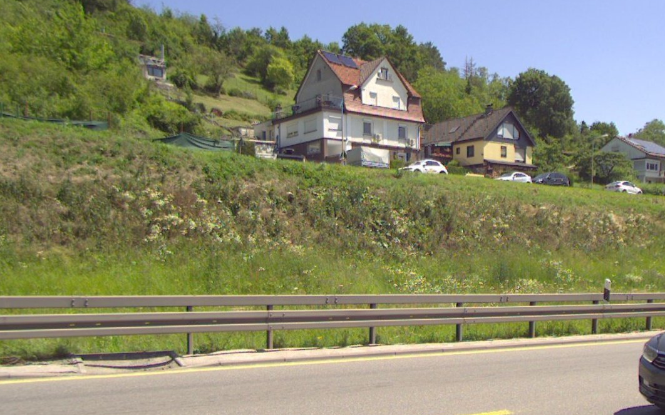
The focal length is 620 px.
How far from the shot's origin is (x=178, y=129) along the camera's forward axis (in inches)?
1809

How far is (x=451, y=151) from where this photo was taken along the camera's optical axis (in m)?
74.6

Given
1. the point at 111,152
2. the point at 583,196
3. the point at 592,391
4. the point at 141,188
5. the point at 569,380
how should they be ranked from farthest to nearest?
the point at 583,196 > the point at 111,152 > the point at 141,188 > the point at 569,380 > the point at 592,391

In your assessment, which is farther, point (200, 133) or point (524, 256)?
point (200, 133)

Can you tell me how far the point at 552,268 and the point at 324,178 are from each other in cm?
1145

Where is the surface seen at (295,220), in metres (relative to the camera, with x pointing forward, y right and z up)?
(25.11, -1.46, -0.52)

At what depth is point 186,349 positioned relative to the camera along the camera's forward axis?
9574mm

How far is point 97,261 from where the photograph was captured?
1819 cm

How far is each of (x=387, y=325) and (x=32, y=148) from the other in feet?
50.5

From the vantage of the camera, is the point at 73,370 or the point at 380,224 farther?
the point at 380,224

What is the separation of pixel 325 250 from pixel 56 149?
10.3 metres

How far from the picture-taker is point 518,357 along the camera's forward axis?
968 centimetres

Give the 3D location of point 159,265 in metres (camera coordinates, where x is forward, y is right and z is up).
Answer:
(18.71, -5.16, -1.68)

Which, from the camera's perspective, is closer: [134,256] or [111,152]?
[134,256]

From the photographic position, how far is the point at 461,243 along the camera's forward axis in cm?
2921

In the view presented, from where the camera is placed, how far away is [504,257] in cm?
2559

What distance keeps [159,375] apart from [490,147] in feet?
224

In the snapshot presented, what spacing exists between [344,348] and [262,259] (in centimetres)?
1082

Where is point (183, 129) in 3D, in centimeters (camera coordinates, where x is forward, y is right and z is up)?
(4632, -1082, 536)

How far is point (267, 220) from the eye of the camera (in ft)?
77.9

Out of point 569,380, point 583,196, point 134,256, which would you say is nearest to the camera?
point 569,380

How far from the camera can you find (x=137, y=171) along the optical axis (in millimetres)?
23482

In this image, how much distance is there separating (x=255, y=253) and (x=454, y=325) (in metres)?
9.77
